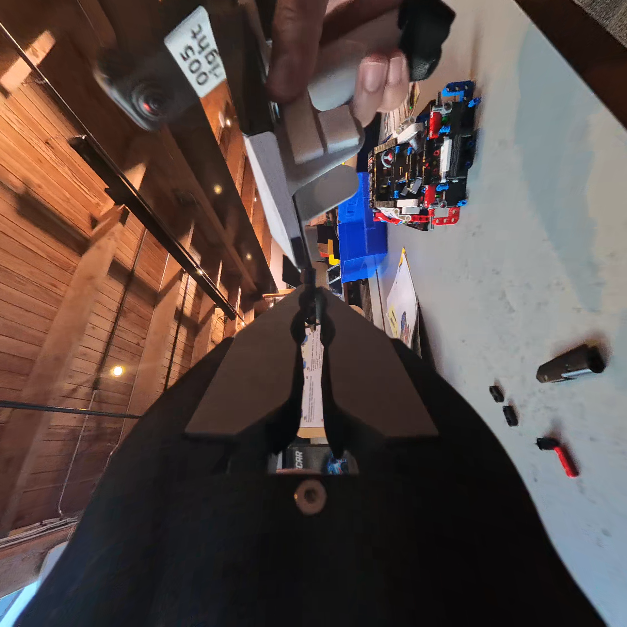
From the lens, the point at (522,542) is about 0.047 m away.
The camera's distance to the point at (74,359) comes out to 2.719 m.
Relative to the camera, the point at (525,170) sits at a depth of 0.178 m.
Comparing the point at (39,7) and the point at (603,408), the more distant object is the point at (39,7).
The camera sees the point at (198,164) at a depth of 4.416 m.
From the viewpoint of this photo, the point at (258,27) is 0.125 m away.
